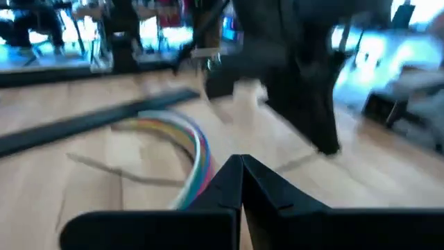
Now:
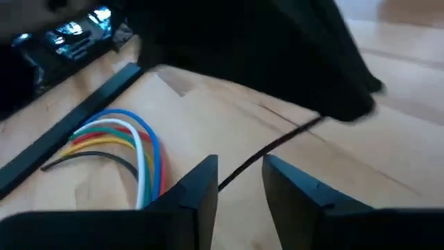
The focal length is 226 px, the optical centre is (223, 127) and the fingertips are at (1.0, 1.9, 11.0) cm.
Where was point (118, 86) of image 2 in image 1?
[175, 99]
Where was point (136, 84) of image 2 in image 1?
[188, 102]
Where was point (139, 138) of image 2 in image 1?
[198, 139]
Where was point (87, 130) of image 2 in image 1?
[151, 116]
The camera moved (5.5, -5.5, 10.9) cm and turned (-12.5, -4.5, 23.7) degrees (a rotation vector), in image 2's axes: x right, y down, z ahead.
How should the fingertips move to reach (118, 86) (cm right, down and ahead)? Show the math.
Match in image 1: (175, 99)
Lens distortion: small
Without the rotation = (175, 99) rotated by (12.5, 4.5, -23.7) degrees = (174, 68)
Shift in x = 174 - 118 = 56 px
Pixels from centre = 174 - 223 = -49 px
Depth = (focal length * move right - pixels from centre * move ahead) / shift = (226 * 5.5 - (-49) * 10.9) / 56 = (1243 - (-534.1)) / 56 = 1777.1 / 56 = 31.7 cm
Right of the camera = (x - centre x) * depth / focal length = (118 - 223) * 31.7 / 226 = -14.7 cm
Down from the camera = (y - centre y) * depth / focal length = (86 - 127) * 31.7 / 226 = -5.8 cm
From the fingertips = (right, down, depth) - fingertips = (-14.7, -5.8, 31.7) - (1.0, 1.9, 11.0) = (-15.7, -7.7, 20.7) cm
If I closed now, would that point be between the fingertips? no
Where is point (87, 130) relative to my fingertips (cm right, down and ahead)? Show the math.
Match in image 1: (151, 116)
Lens distortion: small
Without the rotation = (151, 116) rotated by (12.5, 4.5, -23.7) degrees = (160, 94)
Shift in x = 160 - 87 = 73 px
Pixels from centre = 160 - 223 = -63 px
Depth = (focal length * move right - pixels from centre * move ahead) / shift = (226 * 5.5 - (-63) * 10.9) / 73 = (1243 - (-686.7)) / 73 = 1929.7 / 73 = 26.4 cm
Right of the camera: about -16.1 cm
Down from the camera: about 0.3 cm
From the fingertips = (right, down, depth) - fingertips = (-16.1, 0.3, 26.4) - (1.0, 1.9, 11.0) = (-17.1, -1.6, 15.4) cm
If I closed now, would that point be between the fingertips? no
